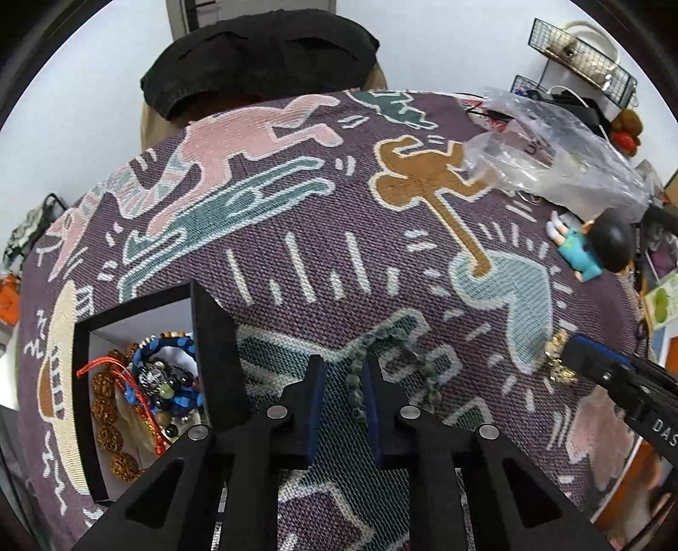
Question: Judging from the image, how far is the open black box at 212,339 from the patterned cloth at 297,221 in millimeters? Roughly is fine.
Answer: 122mm

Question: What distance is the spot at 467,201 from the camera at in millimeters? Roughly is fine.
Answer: 223mm

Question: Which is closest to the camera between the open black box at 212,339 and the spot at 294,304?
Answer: the open black box at 212,339

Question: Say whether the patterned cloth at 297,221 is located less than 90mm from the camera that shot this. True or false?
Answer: false

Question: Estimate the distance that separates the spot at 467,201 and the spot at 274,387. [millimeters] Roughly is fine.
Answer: 233mm

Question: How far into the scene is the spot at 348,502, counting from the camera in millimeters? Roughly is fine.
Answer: 117mm

